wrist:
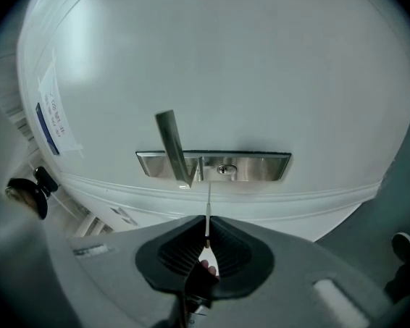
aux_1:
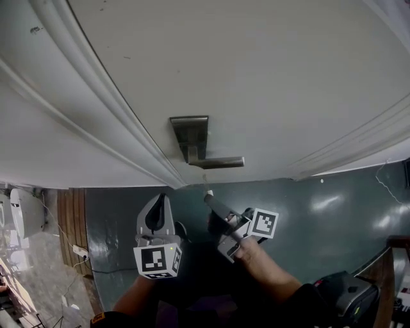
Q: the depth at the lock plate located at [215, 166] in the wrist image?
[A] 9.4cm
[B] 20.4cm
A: B
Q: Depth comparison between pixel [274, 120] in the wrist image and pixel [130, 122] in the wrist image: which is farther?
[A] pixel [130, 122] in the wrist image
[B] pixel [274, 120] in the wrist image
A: A
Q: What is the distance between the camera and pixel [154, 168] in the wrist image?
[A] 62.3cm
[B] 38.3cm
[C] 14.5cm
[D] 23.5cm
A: D
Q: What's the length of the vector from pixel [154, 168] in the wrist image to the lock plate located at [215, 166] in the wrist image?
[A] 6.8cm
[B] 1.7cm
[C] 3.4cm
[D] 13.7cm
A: D
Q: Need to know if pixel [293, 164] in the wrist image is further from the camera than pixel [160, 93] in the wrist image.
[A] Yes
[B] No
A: A
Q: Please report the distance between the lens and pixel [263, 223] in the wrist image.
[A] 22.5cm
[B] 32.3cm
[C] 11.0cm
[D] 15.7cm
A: B
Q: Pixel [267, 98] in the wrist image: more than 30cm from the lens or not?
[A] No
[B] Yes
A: A
